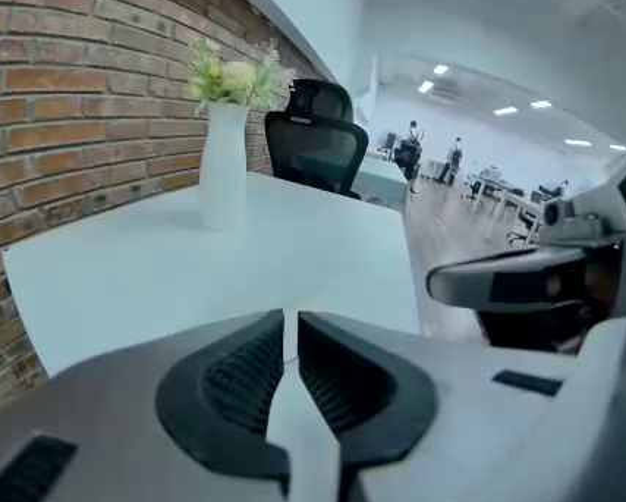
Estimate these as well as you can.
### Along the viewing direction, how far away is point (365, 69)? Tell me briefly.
Close to 215.4 centimeters.

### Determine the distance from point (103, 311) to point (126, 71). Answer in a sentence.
That's roughly 56.9 centimeters.

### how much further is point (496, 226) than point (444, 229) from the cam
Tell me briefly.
by 61.8 centimeters

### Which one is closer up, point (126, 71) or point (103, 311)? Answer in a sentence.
Pretty sure it's point (103, 311).

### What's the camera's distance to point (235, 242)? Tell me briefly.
Looks like 38.7 centimeters.

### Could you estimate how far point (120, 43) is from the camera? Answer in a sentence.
Its depth is about 26.3 centimeters.

